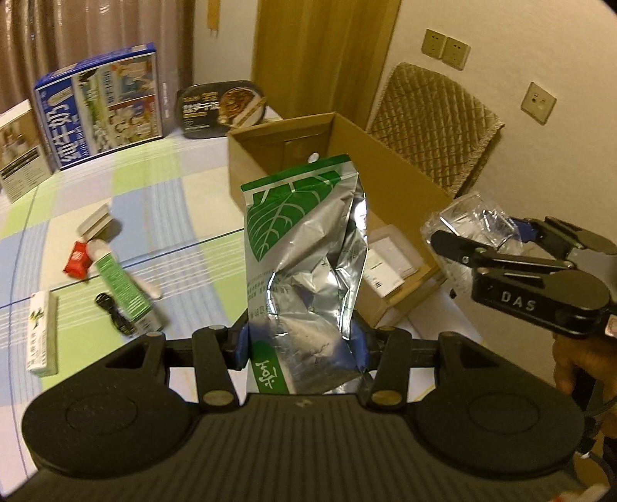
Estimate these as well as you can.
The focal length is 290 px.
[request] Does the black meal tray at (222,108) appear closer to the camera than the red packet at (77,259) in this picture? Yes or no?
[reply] no
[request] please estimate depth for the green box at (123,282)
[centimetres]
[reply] The camera is 29.7 cm from the green box at (123,282).
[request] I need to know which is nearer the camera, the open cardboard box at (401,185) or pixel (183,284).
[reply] Pixel (183,284), I think.
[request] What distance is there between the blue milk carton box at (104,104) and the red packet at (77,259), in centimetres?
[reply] Just about 34.4 cm.
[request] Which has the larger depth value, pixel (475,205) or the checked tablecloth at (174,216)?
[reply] The more distant is the checked tablecloth at (174,216).
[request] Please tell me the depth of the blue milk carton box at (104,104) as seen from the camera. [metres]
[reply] Depth: 0.447 m.
